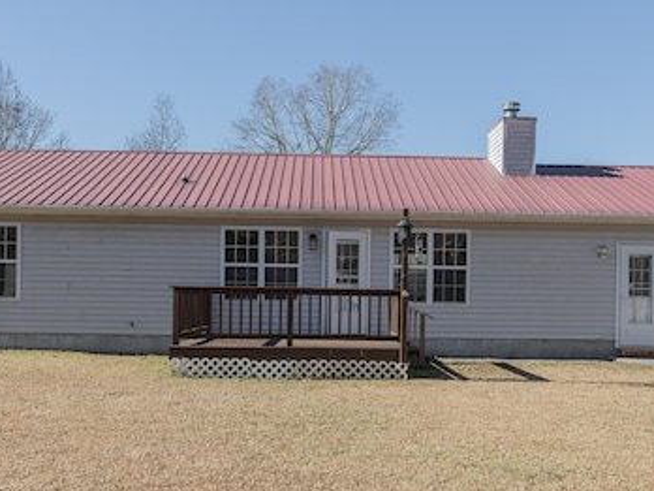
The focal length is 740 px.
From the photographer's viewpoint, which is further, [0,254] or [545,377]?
[0,254]

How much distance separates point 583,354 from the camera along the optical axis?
14.0 m

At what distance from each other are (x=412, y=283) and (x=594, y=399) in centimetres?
532

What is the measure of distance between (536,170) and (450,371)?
21.1 feet

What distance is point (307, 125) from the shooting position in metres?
36.7

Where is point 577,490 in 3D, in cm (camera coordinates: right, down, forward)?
(174, 170, 500)

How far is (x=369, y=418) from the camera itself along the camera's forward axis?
25.0ft

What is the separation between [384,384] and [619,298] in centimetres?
615

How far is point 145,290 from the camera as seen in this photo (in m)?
14.0

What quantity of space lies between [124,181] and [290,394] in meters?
7.60

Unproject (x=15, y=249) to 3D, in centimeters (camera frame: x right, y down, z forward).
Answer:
(-588, 9, 1413)

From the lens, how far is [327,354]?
10.9m

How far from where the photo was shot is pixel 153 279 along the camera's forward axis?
14.0 m

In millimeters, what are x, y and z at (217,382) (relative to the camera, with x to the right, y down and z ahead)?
(-1527, 1912, 10210)

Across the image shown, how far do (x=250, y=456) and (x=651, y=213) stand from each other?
10554 mm

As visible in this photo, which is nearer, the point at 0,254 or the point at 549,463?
the point at 549,463

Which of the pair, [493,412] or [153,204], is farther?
[153,204]

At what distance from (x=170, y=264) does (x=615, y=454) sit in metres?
9.66

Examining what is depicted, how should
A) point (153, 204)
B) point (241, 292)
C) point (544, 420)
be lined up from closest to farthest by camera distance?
point (544, 420) < point (241, 292) < point (153, 204)

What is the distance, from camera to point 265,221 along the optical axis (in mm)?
14048

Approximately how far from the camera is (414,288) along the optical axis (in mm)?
14034

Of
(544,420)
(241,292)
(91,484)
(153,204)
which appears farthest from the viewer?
(153,204)

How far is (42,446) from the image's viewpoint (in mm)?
6040
